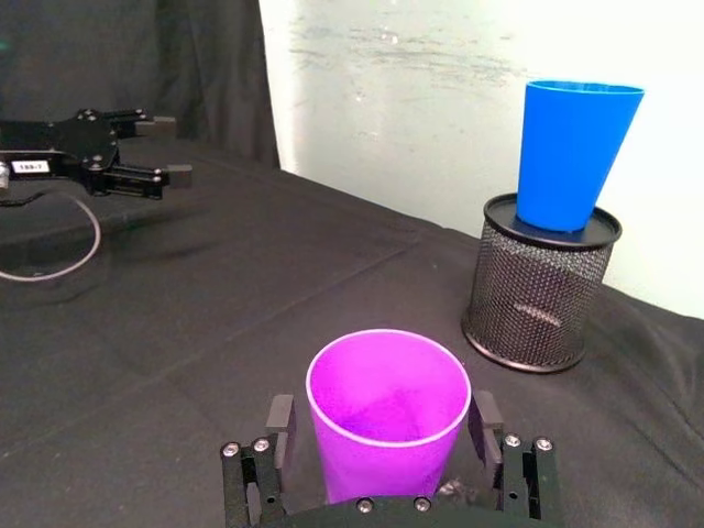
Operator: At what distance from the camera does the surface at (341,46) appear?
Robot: About 88.3 centimetres
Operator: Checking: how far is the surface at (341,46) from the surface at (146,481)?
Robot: About 87.4 centimetres
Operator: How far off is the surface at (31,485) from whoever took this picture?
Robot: About 21.0 centimetres
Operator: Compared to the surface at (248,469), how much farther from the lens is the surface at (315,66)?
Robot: About 81.8 centimetres
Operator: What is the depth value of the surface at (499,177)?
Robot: About 74.8 centimetres
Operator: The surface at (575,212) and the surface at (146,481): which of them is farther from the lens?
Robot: The surface at (575,212)
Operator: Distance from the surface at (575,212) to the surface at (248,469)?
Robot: About 23.0 centimetres
